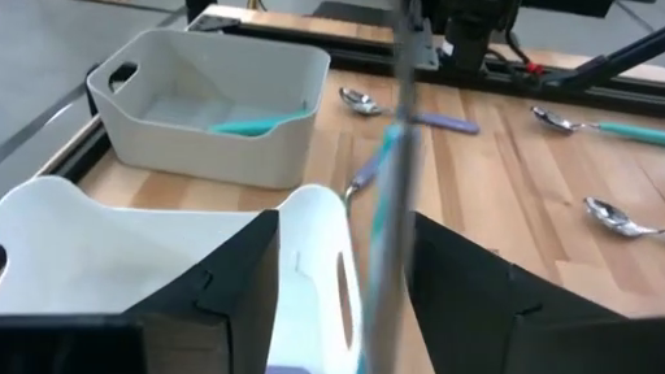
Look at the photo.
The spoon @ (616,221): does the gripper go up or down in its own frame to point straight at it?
Down.
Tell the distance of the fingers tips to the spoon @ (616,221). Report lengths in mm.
~364 millimeters.
